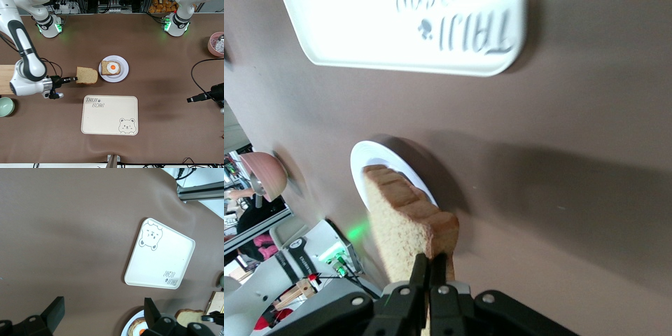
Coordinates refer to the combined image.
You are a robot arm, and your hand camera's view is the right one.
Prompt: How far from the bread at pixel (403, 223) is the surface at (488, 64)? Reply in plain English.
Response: They're about 0.153 m apart.

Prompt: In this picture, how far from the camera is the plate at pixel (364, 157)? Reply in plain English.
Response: Looks like 0.418 m.

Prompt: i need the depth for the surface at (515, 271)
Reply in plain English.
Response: Depth: 0.358 m.

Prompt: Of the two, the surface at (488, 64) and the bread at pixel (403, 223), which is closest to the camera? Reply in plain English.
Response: The bread at pixel (403, 223) is closer.

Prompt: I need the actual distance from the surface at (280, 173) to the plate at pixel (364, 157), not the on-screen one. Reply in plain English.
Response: They're about 0.767 m apart.

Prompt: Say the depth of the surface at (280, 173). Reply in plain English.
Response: Somewhere near 1.000 m.

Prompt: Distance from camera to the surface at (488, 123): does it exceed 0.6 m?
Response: no

